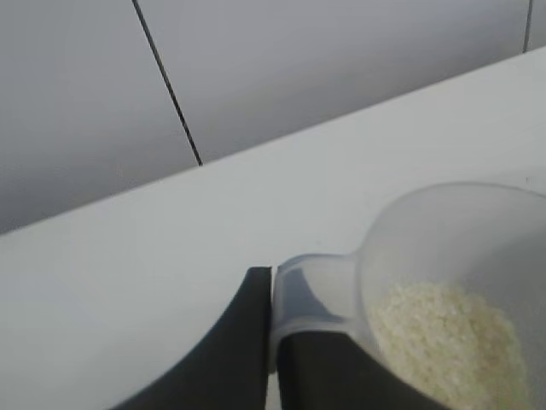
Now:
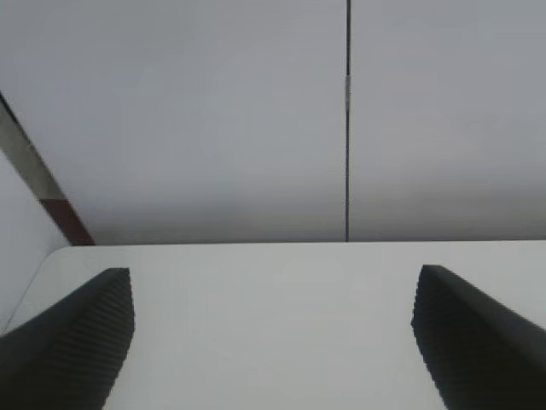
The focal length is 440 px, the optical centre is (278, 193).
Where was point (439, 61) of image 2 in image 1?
out of view
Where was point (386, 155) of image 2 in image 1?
[192, 52]
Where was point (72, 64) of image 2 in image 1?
out of view
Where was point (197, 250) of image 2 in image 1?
out of view
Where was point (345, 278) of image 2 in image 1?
[181, 215]
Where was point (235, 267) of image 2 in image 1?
[20, 260]
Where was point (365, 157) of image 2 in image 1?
[167, 62]
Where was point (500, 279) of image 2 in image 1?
[378, 145]
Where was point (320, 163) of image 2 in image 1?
[112, 89]
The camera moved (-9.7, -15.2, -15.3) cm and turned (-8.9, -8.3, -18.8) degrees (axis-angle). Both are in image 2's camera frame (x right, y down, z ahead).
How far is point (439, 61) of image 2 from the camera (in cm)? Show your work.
Match in image 1: out of view, so can't triangulate
Estimated depth: about 43.4 cm
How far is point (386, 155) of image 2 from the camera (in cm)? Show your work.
Match in image 1: (192, 52)
Lens distortion: small
With the camera's turn undone = (192, 52) rotated by (8.9, 8.3, 18.8) degrees = (316, -36)
Shift in y = -36 - 155 = -191 px
Pixels from centre = -36 - 193 = -229 px
Depth = (focal length * move down - pixels from centre * move ahead) / shift = (440 * (-15.2) - (-229) * (-15.3)) / (-191) = (-6688 - 3503.7) / (-191) = -10191.7 / (-191) = 53.4 cm
